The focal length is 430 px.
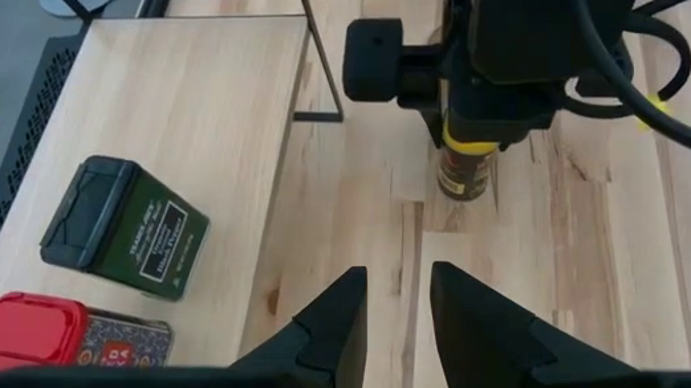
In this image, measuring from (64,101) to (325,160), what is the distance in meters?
0.23

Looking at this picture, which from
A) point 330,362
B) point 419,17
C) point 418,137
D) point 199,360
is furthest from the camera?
point 419,17

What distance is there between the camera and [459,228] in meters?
0.41

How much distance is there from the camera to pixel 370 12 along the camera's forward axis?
53.8 cm

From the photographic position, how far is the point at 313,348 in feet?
0.21

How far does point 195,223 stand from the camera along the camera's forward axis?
0.27 meters

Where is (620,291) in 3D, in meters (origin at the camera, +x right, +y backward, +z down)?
(0.240, -0.361, 0.086)

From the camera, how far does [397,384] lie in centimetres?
36.1

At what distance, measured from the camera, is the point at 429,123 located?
33.2cm

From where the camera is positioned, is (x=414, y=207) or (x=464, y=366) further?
(x=414, y=207)

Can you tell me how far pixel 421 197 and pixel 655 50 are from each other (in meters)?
0.30

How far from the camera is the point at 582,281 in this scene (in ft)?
1.21

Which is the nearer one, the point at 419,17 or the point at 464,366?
the point at 464,366

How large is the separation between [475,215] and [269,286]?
21.0 cm

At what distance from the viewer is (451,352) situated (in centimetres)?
8.7

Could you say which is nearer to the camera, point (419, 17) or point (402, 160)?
point (402, 160)

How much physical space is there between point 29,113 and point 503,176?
78.5 cm

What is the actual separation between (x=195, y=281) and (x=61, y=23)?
1.88 metres

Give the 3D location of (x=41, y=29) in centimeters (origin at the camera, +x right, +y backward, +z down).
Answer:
(-116.3, -170.3, -62.9)

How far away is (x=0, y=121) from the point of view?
1.54 m

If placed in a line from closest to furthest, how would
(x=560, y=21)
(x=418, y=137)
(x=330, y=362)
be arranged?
(x=330, y=362), (x=560, y=21), (x=418, y=137)

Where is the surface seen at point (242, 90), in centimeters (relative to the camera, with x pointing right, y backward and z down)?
(-7.7, -32.8, -7.7)

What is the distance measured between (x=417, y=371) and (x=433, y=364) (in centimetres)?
1.5
